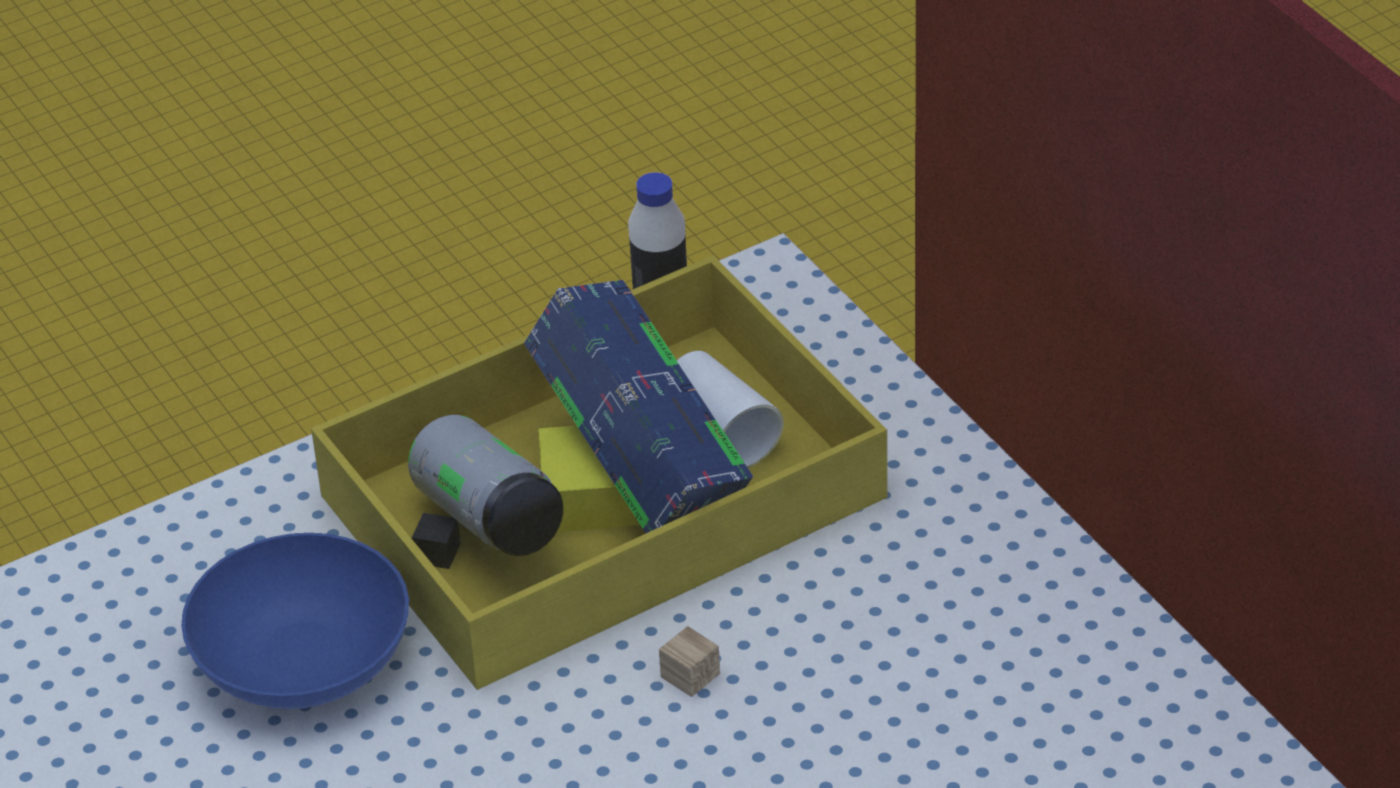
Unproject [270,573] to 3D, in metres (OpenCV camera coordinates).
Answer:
(-0.337, 0.141, 2.859)

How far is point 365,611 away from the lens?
9.327ft

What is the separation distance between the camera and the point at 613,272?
4171mm

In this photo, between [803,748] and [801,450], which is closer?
[803,748]

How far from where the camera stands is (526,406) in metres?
3.023

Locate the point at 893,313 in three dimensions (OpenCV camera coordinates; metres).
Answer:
(0.218, -0.091, 4.099)

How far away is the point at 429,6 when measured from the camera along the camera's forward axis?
456.6cm

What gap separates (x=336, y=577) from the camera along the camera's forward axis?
2.859m

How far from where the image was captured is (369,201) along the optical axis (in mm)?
4283

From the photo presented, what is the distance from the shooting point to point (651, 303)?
3034 millimetres

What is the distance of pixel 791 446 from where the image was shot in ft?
9.773

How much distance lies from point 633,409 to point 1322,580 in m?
0.567

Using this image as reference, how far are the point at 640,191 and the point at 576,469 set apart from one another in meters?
0.264

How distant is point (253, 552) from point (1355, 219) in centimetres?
88.7

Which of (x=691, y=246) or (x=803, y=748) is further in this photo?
(x=691, y=246)

